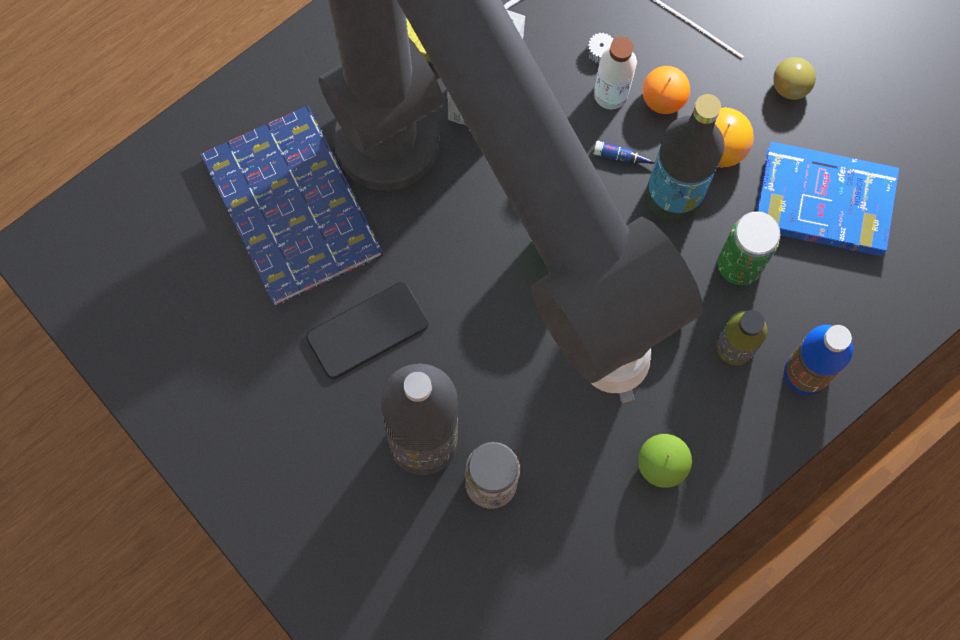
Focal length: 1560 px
The 3D distance between the bottle at pixel (686,163) and the point at (646,292) comes to 0.6 metres.
The distance from the camera to the bottle at pixel (686,163) is 1.9 metres.
The book at pixel (292,205) and the jar at pixel (492,475) are 0.5 metres apart.
The book at pixel (292,205) sits 2.1 metres from the camera.
Measured from the camera, the point at (820,86) is 2.1 metres away.
The range from the camera to the point at (646,292) is 1.4 metres.
From where the picture was taken, the jar at pixel (492,475) is about 1.9 metres away.
